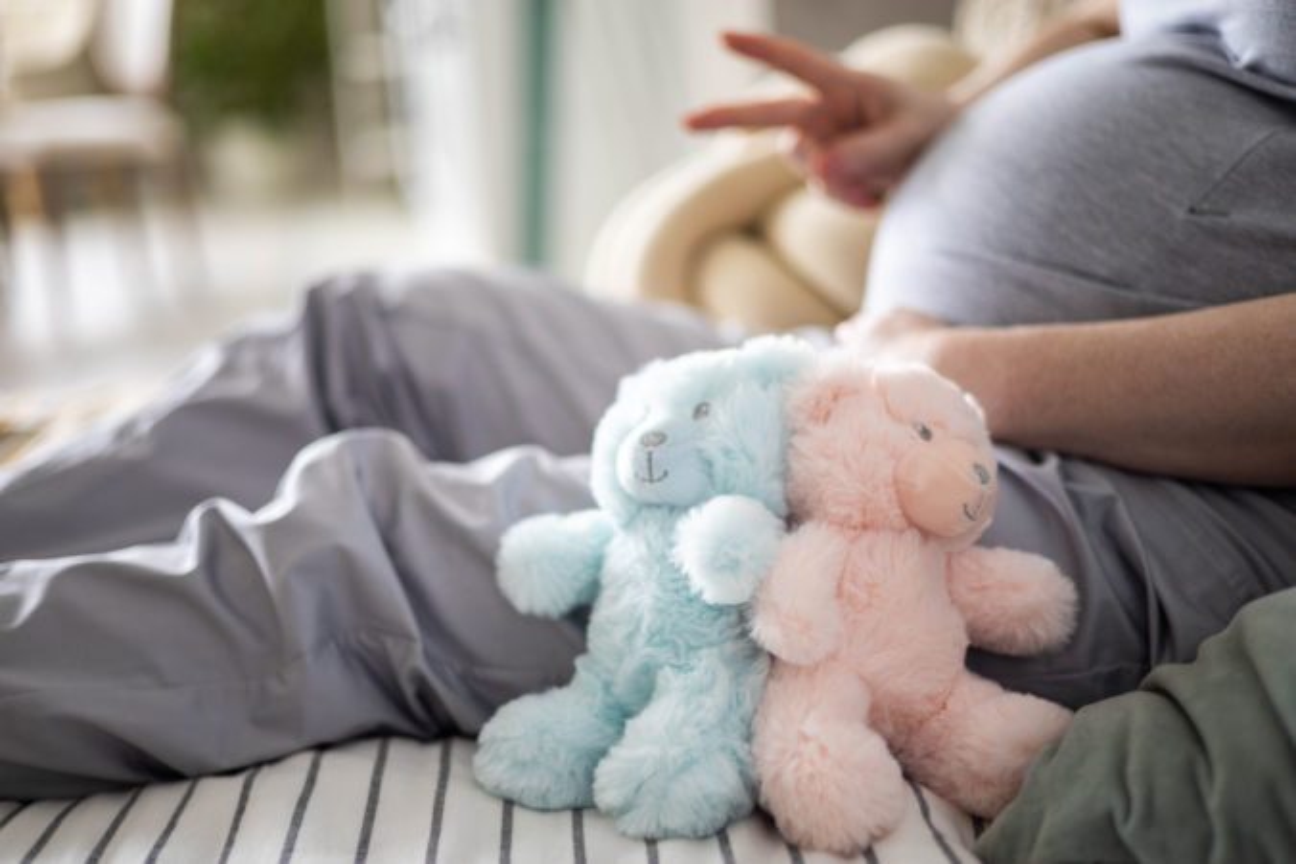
What's the z-distance of the pink teddy bear at (896, 613) from the camera?
76.6 cm
Which one's further back, the spot at (926, 432) or the spot at (324, 294)?
the spot at (324, 294)
I want to know how far the blue teddy bear at (654, 602) is from the camera.
77.8 cm
Find the distance between the spot at (643, 432) and the camera.
76.1 cm
